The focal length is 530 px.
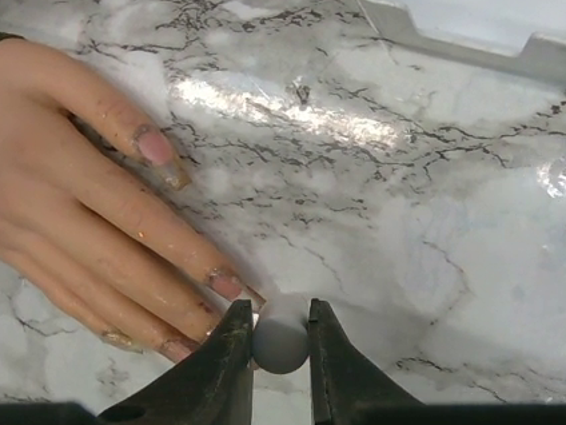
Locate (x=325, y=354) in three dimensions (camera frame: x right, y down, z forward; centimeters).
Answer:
(0.8, 2.8, 10.0)

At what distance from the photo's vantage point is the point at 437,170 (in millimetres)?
173

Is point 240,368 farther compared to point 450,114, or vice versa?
point 450,114

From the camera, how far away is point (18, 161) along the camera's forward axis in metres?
0.192

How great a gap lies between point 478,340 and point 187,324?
0.102 meters

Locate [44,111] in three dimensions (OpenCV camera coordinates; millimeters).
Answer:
(-87, -37, 197)

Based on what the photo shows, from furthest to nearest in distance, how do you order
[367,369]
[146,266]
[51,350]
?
[51,350], [146,266], [367,369]

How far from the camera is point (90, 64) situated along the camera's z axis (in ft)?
0.723

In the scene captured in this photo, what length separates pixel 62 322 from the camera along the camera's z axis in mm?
229

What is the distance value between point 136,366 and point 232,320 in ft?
0.355

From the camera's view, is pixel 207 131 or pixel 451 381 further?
pixel 207 131

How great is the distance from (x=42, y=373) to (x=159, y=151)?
12.0 centimetres

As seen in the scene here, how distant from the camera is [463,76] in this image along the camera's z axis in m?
0.170

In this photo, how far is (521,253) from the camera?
0.539ft

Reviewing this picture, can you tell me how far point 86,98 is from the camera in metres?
0.196

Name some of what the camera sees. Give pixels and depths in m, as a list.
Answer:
- white tray (515,2): 0.162 m
- small grey knob (279,342): 0.135 m
- table (477,255): 0.169 m
- nails (227,284): 0.186 m

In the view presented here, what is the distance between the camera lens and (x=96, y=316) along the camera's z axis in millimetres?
208

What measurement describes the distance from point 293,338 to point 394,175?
7.2 centimetres
